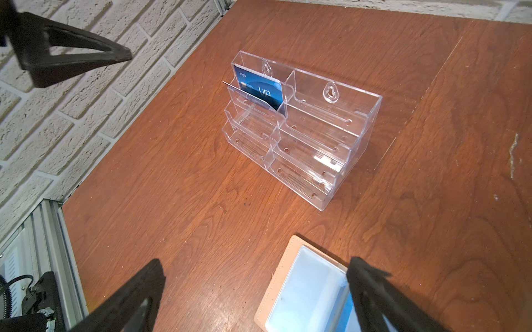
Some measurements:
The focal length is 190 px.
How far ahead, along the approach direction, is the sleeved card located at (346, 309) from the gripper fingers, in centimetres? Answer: 4.2
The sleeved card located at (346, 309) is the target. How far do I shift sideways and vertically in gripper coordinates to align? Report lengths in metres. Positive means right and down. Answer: (0.088, 0.115)
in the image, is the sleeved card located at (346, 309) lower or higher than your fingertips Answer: lower
